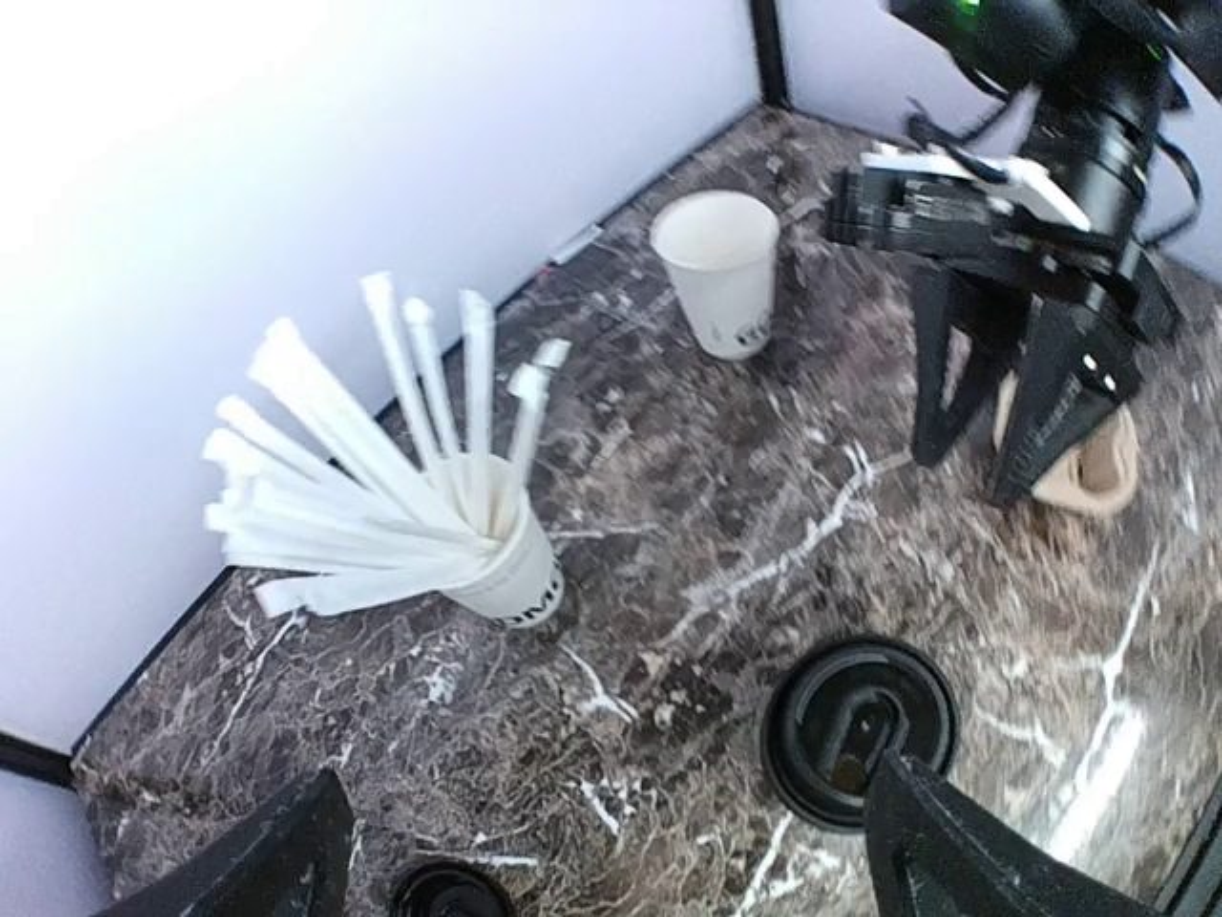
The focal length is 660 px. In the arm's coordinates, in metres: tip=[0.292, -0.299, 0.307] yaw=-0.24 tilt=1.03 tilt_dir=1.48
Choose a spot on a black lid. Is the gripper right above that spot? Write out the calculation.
Black lid: at (867, 696)
Going straight down, the gripper lands at: (739, 833)
Offset right in the picture ≈ 0.067 m
Offset up in the picture ≈ 0.047 m
Picture right, in the arm's axes = (cos(yaw), sin(yaw)) = (cos(-0.24), sin(-0.24)) = (0.971, -0.238)
Picture up, in the arm's axes = (-sin(yaw), cos(yaw)) = (0.238, 0.971)
Move = offset right × picture right + offset up × picture up = 0.067 × (0.971, -0.238) + 0.047 × (0.238, 0.971) = (0.076, 0.030) m
Goal = tip + move = (0.292, -0.299) + (0.076, 0.030) = (0.368, -0.269) m
Length of the move = √(0.076² + 0.030²) = 0.082 m
Lined up (within 0.02 m)? 0.082 ≥ 0.02, so no
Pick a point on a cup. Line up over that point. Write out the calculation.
Cup: at (715, 237)
Going straight down, the gripper lands at: (739, 833)
Offset right in the picture ≈ 0.038 m (as if seen from straight overhead; perspective puts the point's pixel left of the landing spot)
Offset up in the picture ≈ 0.370 m
Picture right, in the arm's axes = (cos(yaw), sin(yaw)) = (cos(-0.24), sin(-0.24)) = (0.971, -0.238)
Picture up, in the arm's axes = (-sin(yaw), cos(yaw)) = (0.238, 0.971)
Move = offset right × picture right + offset up × picture up = 0.038 × (0.971, -0.238) + 0.370 × (0.238, 0.971) = (0.125, 0.350) m
Goal = tip + move = (0.292, -0.299) + (0.125, 0.350) = (0.417, 0.051) m
Length of the move = √(0.125² + 0.350²) = 0.372 m
Lined up before moving (within 0.02 m)? 0.372 ≥ 0.02, so no
